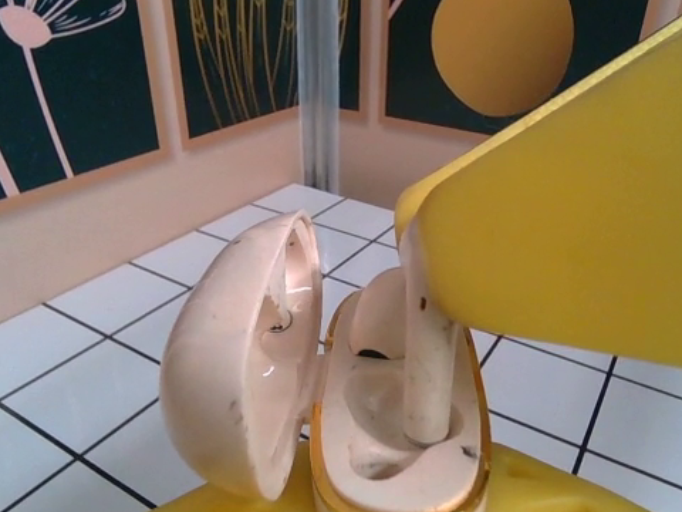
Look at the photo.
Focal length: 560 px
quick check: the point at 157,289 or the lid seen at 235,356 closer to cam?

lid seen at 235,356

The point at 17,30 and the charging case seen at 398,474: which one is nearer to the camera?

charging case seen at 398,474

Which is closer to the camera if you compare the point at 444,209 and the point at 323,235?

point at 444,209

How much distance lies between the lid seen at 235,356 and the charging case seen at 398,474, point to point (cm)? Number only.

2.5

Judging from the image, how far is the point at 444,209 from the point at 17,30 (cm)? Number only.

54.2

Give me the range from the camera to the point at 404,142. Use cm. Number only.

79.5

